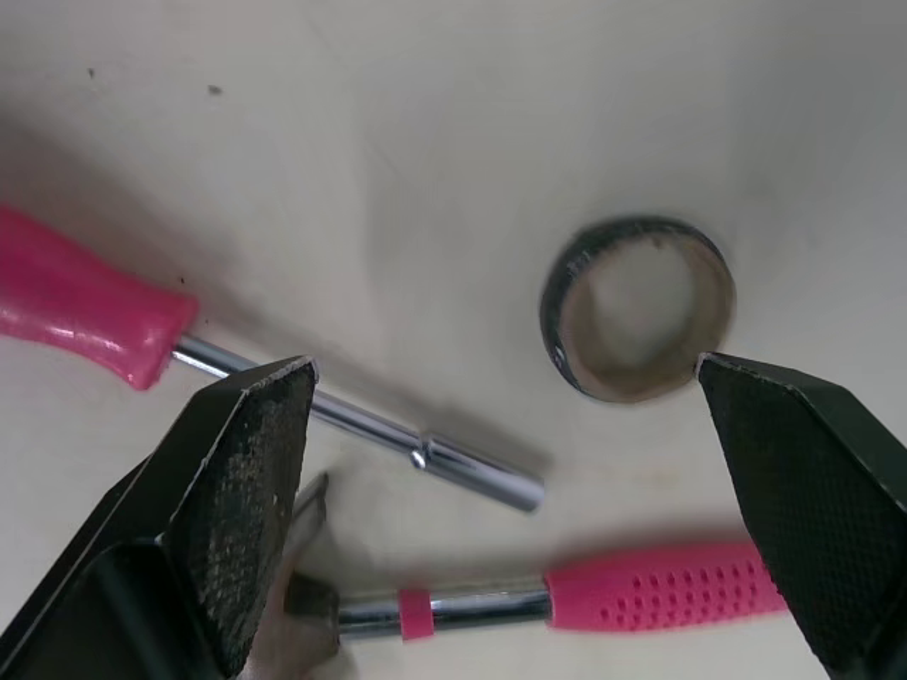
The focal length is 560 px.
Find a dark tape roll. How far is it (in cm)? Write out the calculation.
Location: (597, 244)
Edge pixels: (543, 338), (730, 275)
Apparent size = sqrt((730 - 543)**2 + (338 - 275)**2) = 197 px
Actual size ~ 4.3 cm
Depth = focal length * actual size / apparent size = 560 * 4.3 / 197 = 12.2 cm
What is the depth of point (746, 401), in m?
0.09
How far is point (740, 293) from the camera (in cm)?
12.5
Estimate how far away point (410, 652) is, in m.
0.14
